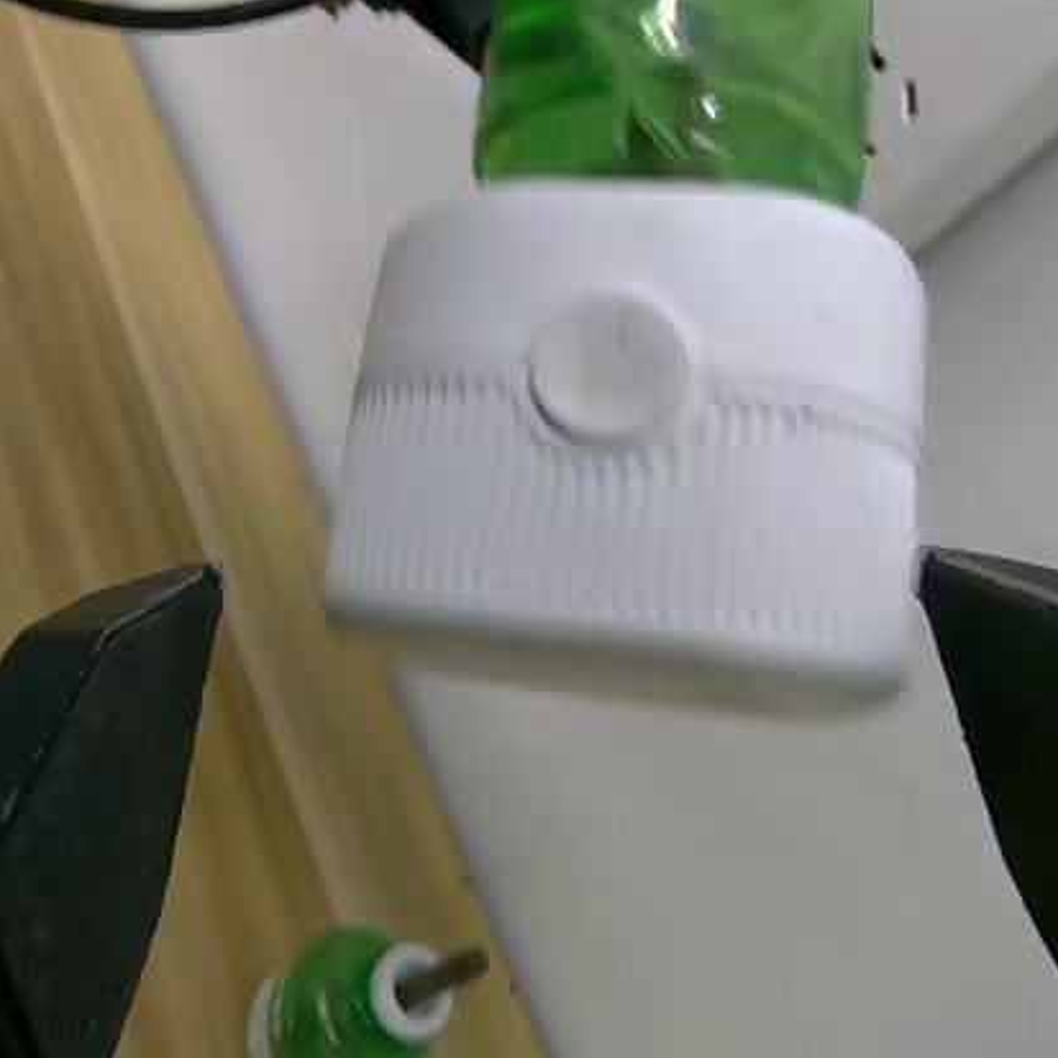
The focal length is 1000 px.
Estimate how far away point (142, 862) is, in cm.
7.8
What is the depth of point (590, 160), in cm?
10.4
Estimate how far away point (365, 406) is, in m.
0.099
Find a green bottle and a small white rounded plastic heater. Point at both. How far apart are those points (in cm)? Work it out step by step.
Green bottle: pixel (344, 1025), depth ≈ 23.7 cm
Small white rounded plastic heater: pixel (634, 434), depth ≈ 8.1 cm
Gap in the image plane ≈ 14.0 cm
Depth gap = 23.7 - 8.1 = 15.6 cm
Total distance = √(gap in the image plane² + depth gap²) = √(14.0² + 15.6²) = 21.0 cm
